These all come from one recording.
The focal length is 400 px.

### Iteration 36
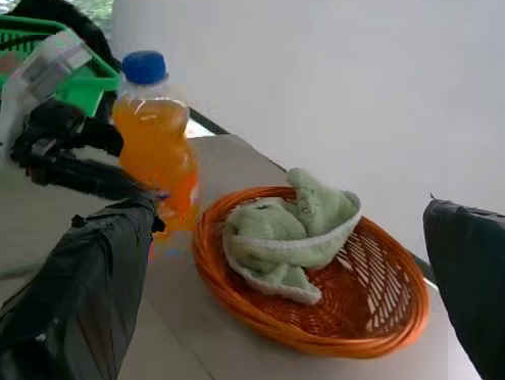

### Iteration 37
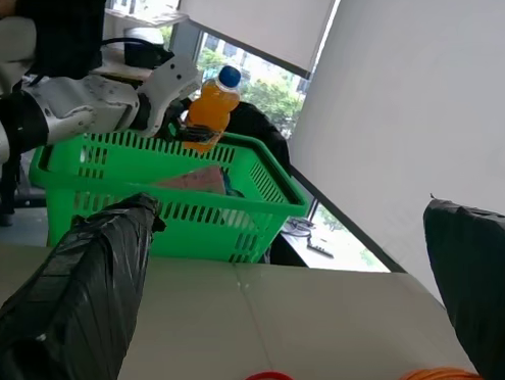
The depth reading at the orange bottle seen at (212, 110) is fifty-two centimetres.
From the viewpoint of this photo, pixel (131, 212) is nine centimetres away.
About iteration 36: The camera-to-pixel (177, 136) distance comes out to thirty-one centimetres.
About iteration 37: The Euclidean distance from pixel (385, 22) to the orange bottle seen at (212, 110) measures sixty-four centimetres.
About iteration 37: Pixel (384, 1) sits ninety-five centimetres from the camera.
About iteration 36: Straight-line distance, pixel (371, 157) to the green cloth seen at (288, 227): thirty-six centimetres.
